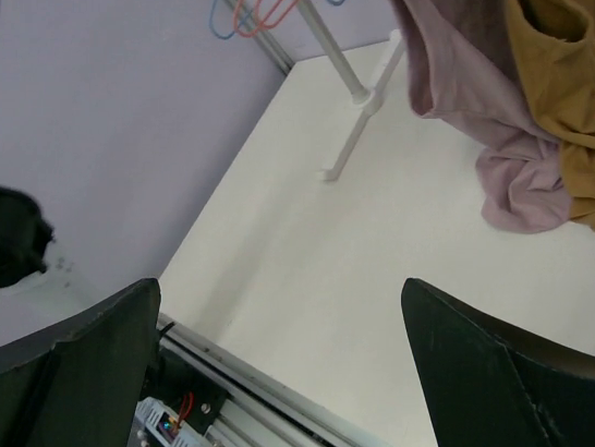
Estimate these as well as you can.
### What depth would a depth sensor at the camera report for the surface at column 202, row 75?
0.975 m

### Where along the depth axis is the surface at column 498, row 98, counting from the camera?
0.459 m

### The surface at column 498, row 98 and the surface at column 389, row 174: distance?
0.240 m

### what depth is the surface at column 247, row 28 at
1.037 m

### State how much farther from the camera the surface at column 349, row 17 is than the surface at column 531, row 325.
0.464 m

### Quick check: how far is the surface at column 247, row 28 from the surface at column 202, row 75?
0.179 m

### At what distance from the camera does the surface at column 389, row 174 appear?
0.682 m

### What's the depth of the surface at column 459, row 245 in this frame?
0.540 m

